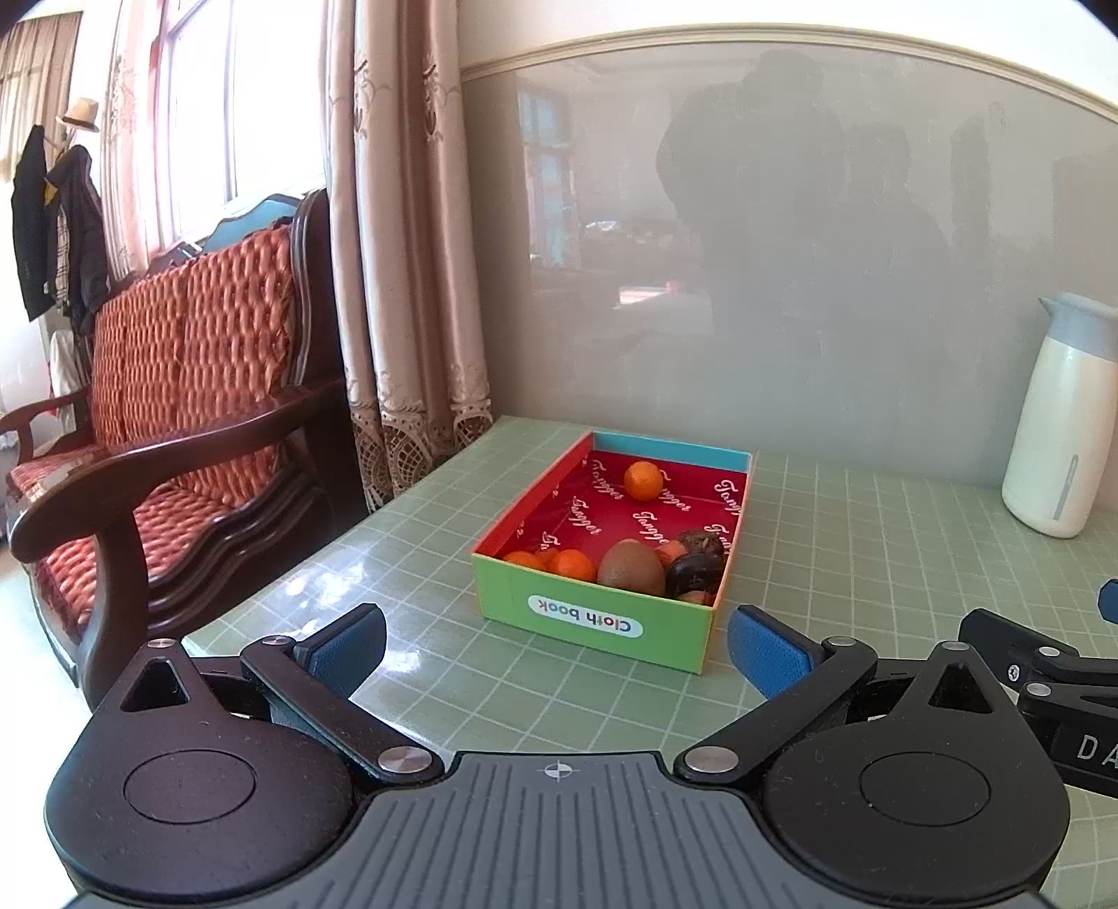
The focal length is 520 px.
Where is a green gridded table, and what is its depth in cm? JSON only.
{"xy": [839, 560], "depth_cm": 40.9}
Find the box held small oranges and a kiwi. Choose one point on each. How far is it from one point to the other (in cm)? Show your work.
Box held small oranges: at (643, 481), depth ≈ 49.5 cm
Kiwi: at (631, 568), depth ≈ 34.6 cm
Offset across the image ≈ 6.8 cm
Depth offset = 49.5 - 34.6 = 14.9 cm
Distance = √(offset across the image² + depth offset²) = √(6.8² + 14.9²) = 16.4 cm
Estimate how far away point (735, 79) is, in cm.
46.0
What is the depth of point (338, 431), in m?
0.769
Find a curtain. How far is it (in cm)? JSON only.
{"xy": [406, 280], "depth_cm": 64.3}
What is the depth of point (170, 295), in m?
0.929
